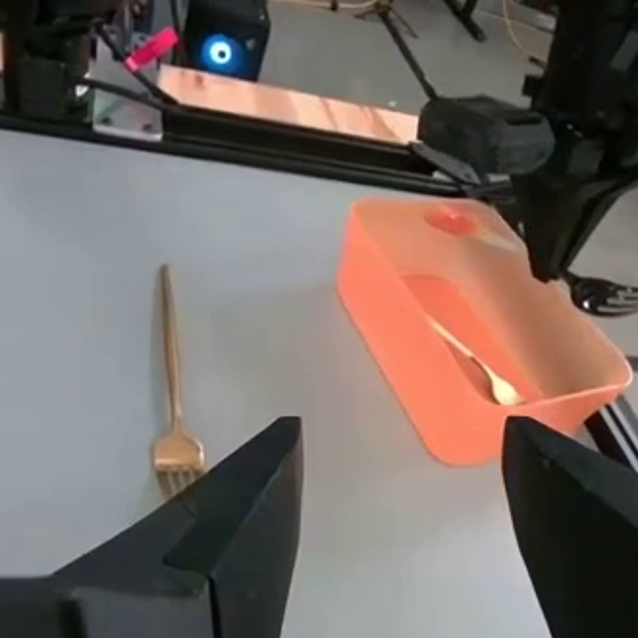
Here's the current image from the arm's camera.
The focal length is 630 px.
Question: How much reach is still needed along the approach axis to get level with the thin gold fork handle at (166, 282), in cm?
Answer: 28.9 cm more.

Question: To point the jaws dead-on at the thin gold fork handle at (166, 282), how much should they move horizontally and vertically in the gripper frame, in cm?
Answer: It's 13.3 cm left and 5.0 cm down.

